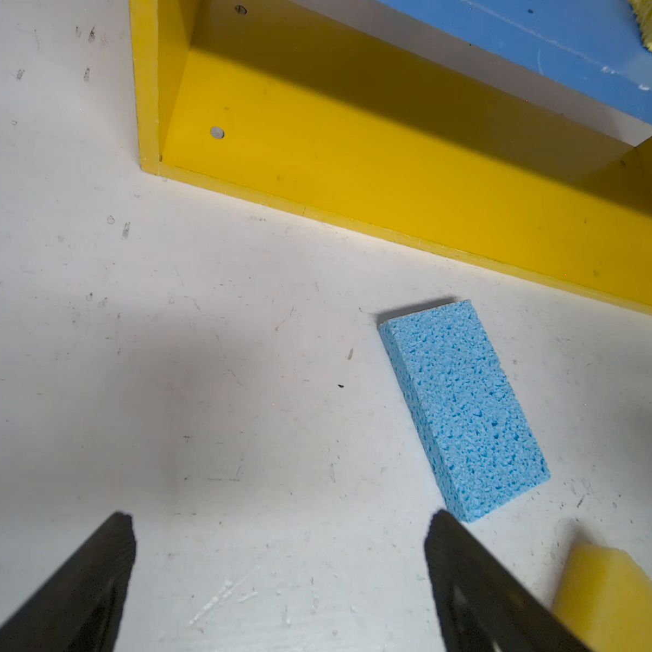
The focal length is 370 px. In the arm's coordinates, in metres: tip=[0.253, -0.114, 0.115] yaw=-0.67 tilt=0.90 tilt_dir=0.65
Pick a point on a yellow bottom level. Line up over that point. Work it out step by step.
Yellow bottom level: at (408, 169)
Going straight down, the gripper lands at: (215, 503)
Error right in the picture ≈ 0.139 m
Error up in the picture ≈ 0.227 m
Picture right, in the arm's axes = (cos(yaw), sin(yaw)) = (cos(-0.67), sin(-0.67)) = (0.784, -0.621)
Picture up, in the arm's axes = (-sin(yaw), cos(yaw)) = (0.621, 0.784)
Move = error right * picture right + error up * picture up = 0.139 * (0.784, -0.621) + 0.227 * (0.621, 0.784) = (0.250, 0.092) m
New position = tip + move = (0.253, -0.114) + (0.250, 0.092) = (0.503, -0.022) m
Distance to move = sqrt(0.250^2 + 0.092^2) = 0.266 m
Lined up to begin with (within 0.02 m)? 0.266 >= 0.02, so no
